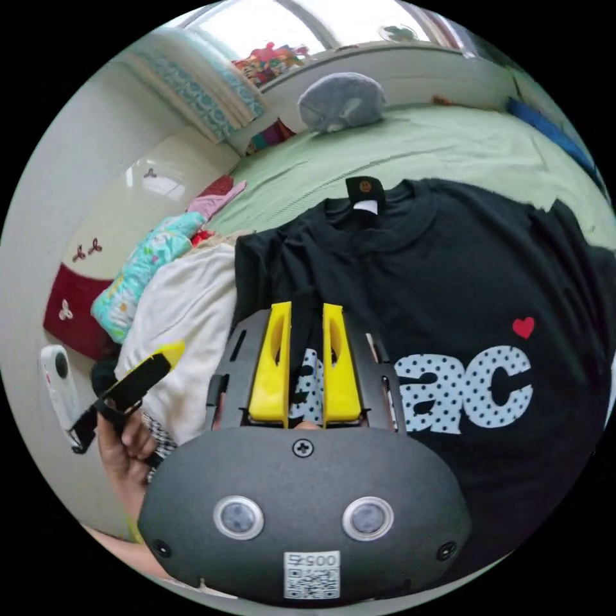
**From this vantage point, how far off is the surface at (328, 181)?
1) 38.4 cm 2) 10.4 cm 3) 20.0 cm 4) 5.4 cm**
1

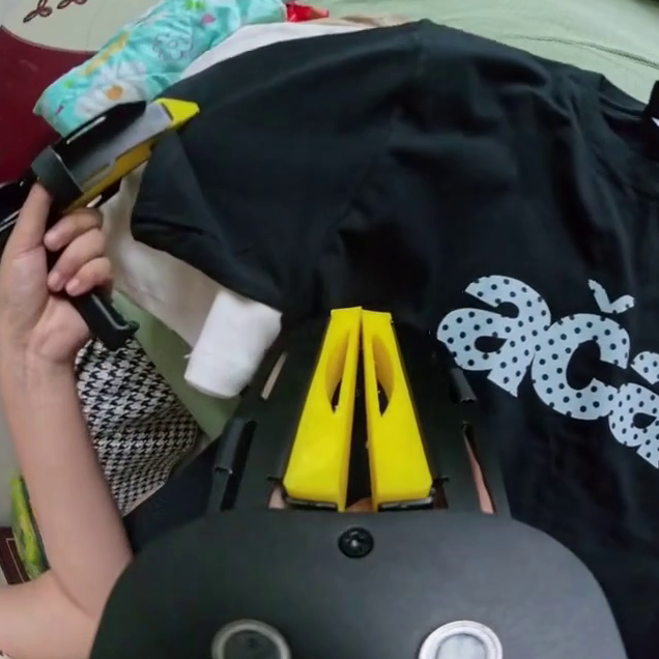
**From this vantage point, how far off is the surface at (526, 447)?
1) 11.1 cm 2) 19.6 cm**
2

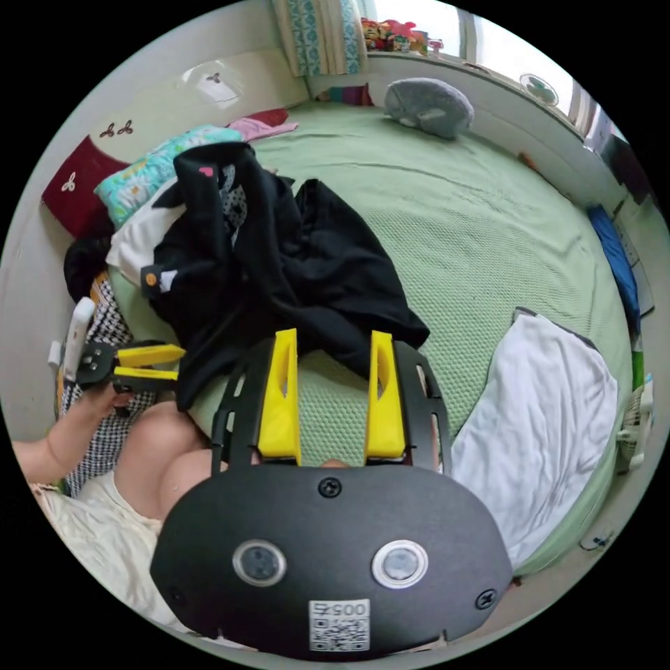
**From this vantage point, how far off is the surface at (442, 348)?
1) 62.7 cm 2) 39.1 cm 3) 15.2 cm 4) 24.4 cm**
4

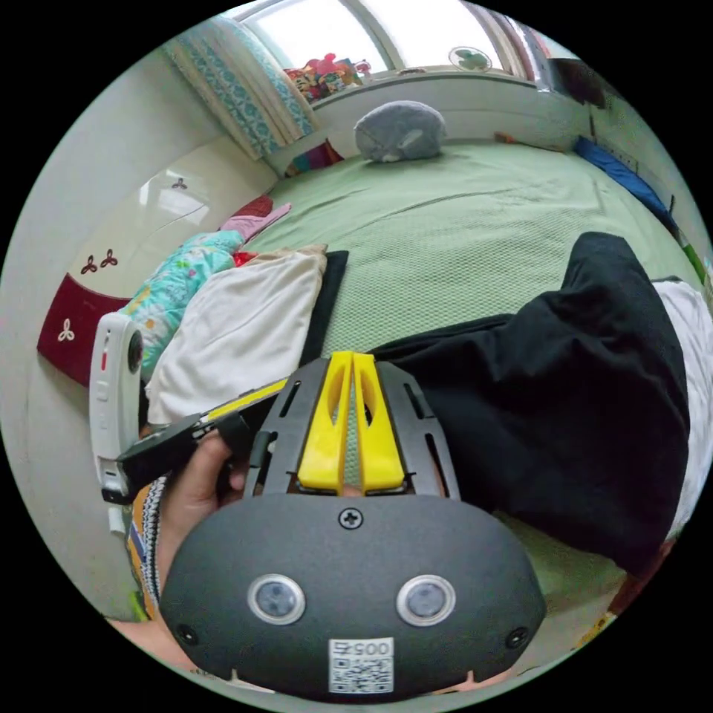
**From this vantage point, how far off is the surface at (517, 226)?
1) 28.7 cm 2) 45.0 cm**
1

